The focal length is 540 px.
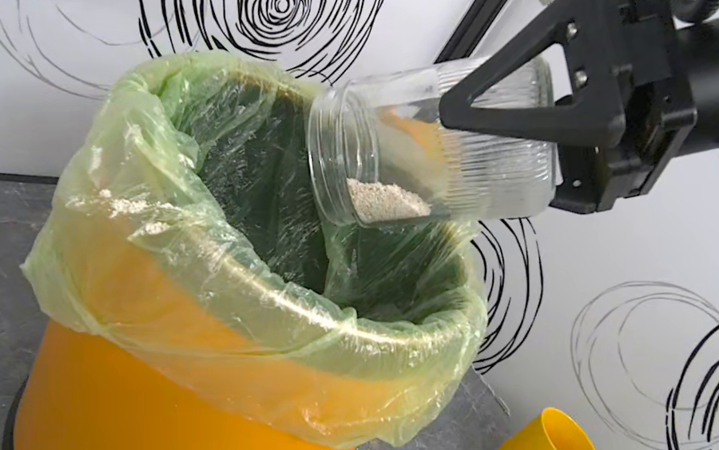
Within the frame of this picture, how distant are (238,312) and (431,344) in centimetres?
9.4

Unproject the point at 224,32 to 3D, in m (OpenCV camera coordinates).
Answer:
(-0.156, -0.206, 0.630)

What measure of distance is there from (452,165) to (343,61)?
1.705 feet

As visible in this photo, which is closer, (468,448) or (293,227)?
(293,227)

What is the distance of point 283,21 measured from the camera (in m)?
0.664

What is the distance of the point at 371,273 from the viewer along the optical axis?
39.0cm

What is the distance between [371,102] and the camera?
297mm

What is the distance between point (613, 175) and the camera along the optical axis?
272 millimetres

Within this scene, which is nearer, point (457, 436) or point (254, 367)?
point (254, 367)

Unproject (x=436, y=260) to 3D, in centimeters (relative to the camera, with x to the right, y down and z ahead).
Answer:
(5.0, 2.3, 35.4)

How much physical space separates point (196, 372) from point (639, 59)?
0.751 feet

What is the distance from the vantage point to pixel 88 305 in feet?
0.786

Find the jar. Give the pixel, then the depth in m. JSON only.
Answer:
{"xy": [424, 151], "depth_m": 0.281}

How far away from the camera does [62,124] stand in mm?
586

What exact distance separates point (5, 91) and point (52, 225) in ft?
1.266

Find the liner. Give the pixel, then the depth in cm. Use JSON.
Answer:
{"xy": [248, 309], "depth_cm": 21.6}

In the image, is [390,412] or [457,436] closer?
[390,412]

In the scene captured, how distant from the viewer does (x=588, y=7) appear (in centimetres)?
23.4

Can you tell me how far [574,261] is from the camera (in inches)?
28.92
